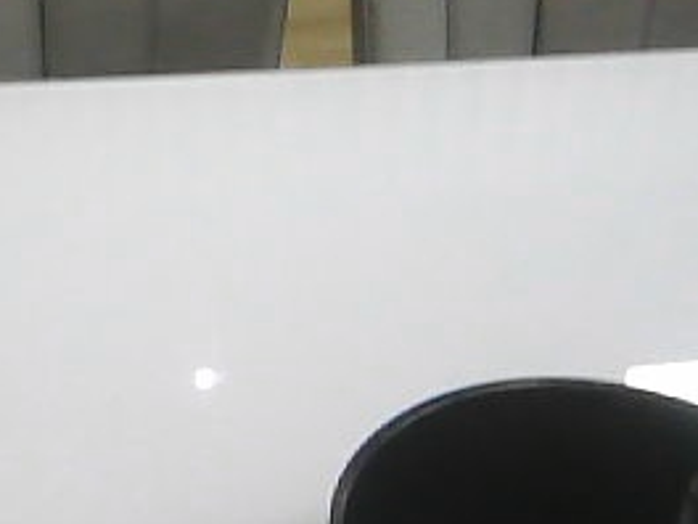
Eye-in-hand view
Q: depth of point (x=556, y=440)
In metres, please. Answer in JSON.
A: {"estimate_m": 0.452}
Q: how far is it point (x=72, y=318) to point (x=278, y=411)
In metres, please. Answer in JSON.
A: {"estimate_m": 0.122}
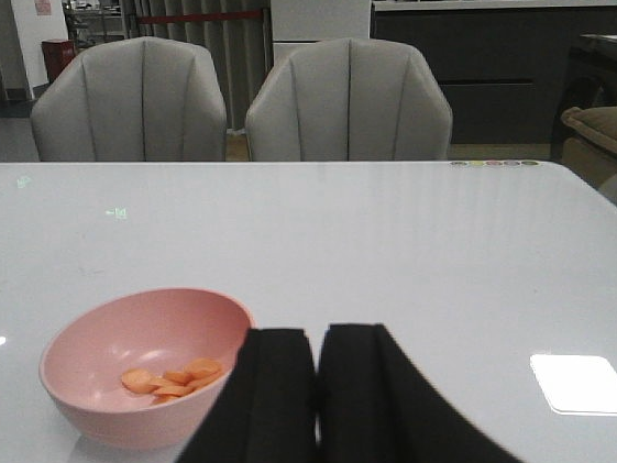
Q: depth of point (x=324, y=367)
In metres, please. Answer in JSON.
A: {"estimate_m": 0.103}
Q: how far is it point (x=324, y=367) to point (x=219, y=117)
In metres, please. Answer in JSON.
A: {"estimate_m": 1.178}
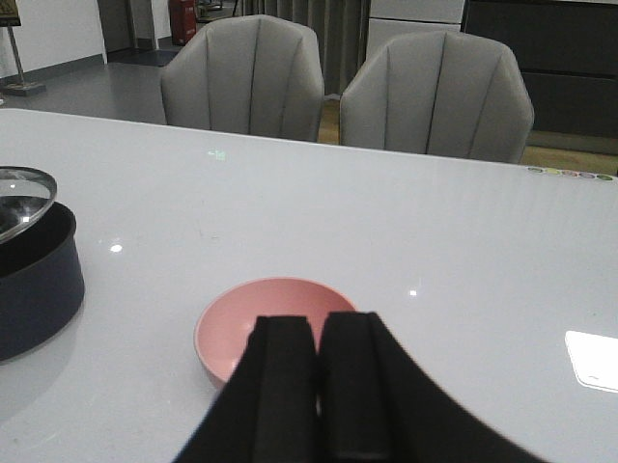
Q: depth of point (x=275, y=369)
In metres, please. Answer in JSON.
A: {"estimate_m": 0.091}
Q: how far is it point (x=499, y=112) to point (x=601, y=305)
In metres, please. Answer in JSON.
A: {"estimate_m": 0.732}
